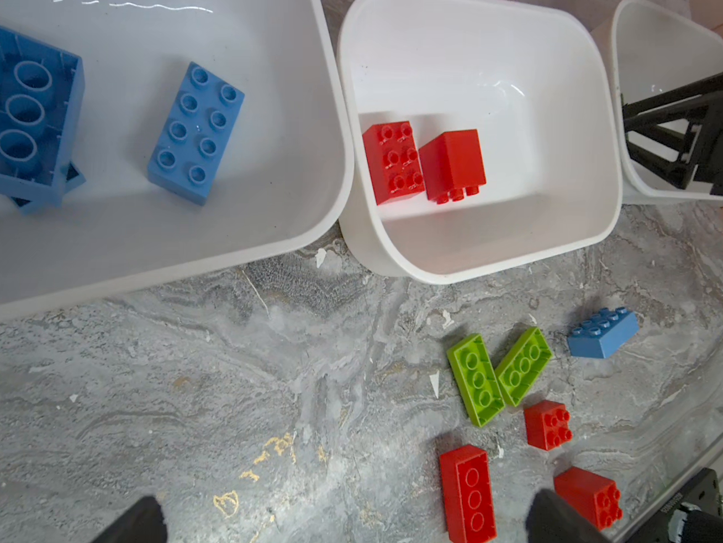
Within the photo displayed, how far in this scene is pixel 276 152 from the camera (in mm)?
242

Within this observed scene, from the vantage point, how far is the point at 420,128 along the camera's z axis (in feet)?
0.987

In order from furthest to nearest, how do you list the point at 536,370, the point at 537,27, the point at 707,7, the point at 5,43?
the point at 707,7 > the point at 536,370 > the point at 537,27 > the point at 5,43

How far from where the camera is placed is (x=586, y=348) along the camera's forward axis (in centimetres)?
35.5

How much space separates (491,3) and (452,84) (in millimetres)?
61

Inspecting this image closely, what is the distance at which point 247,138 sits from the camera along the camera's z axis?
0.236m

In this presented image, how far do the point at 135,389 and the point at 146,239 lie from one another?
0.077 meters

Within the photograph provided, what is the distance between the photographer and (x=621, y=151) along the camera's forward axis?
31.3 cm

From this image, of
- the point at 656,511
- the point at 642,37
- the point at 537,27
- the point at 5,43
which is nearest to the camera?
the point at 5,43

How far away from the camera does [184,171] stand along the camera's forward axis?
0.649 ft

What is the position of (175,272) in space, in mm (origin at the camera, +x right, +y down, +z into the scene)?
(-78, 1, 153)

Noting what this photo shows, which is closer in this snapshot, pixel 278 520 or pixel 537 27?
pixel 278 520

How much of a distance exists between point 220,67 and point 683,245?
1.838 feet

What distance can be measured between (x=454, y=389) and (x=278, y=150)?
21.4cm

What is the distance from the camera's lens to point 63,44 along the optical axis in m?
0.195

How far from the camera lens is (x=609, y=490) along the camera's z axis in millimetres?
319

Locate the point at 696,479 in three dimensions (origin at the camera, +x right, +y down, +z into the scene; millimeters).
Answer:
(408, 238, 453)

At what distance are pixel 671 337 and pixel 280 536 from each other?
494mm

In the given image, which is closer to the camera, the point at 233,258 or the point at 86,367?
the point at 233,258

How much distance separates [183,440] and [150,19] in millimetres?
225

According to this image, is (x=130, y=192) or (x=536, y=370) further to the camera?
(x=536, y=370)

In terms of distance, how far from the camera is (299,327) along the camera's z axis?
24.2cm

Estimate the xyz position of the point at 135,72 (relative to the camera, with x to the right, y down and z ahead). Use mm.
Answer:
(-126, -103, 209)
